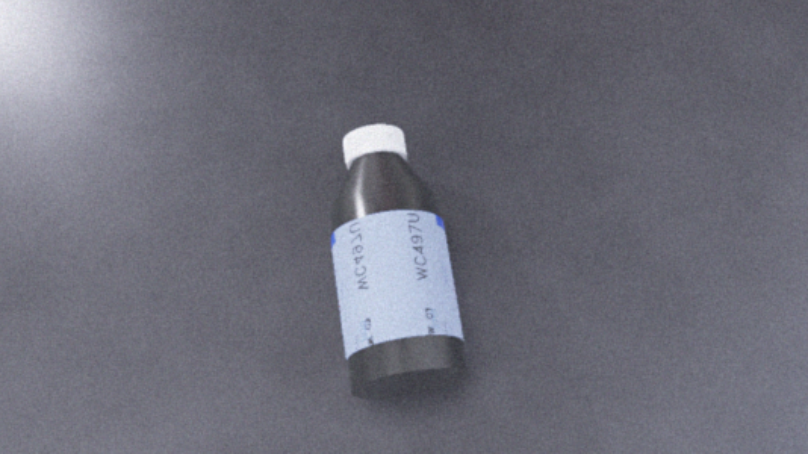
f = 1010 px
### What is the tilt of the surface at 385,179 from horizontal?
31°

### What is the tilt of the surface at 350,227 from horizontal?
35°

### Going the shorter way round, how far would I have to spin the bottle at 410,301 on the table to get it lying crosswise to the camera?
81°

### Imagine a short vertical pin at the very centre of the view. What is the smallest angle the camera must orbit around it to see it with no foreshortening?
70°

